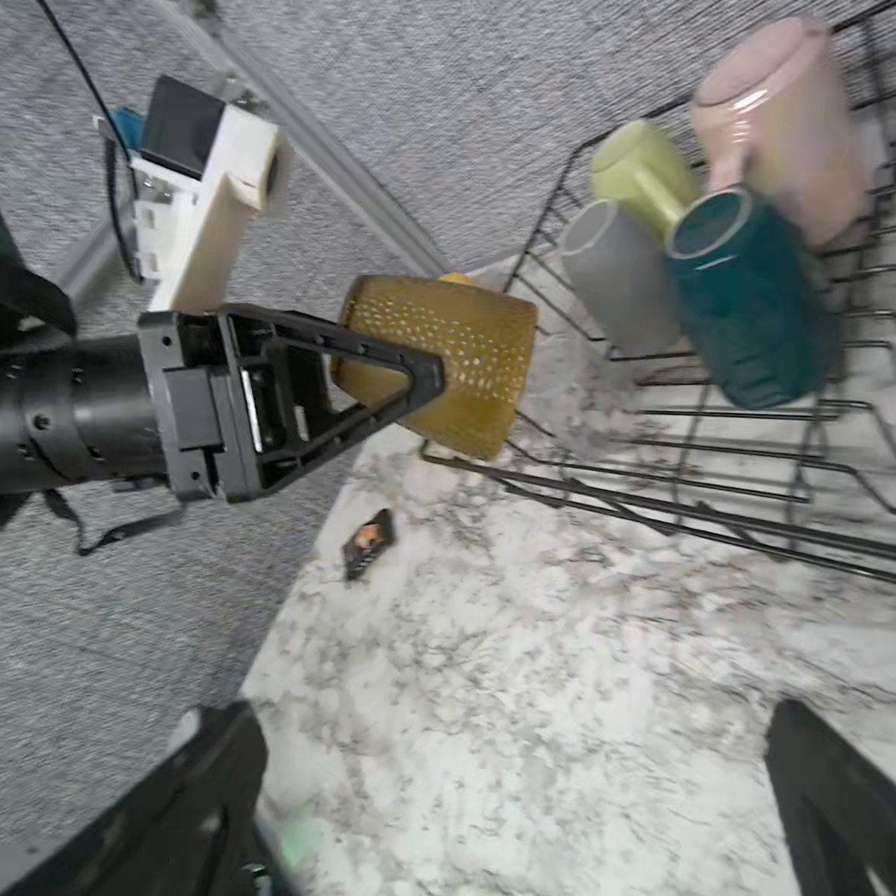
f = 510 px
(1) you need to point at the dark teal mug @ [758, 322] - up or down in your camera picture?
Solution: Shift up.
(2) Needed: the hand-frame displacement taking the fingertips to the amber tumbler.
Solution: About 0.7 inches left, 1.3 inches up and 6.1 inches forward.
(3) Compute the distance between the fingertips and the tall pale pink mug @ [769, 106].
Solution: 13.5 inches.
(4) How much left-right adjustment before the fingers are lined up with the dark teal mug @ [758, 322]?
Solution: Roughly 5.0 inches right.
(5) What forward distance along the tool axis separates the fingertips from the dark teal mug @ [758, 322]?
Solution: About 8.2 inches.
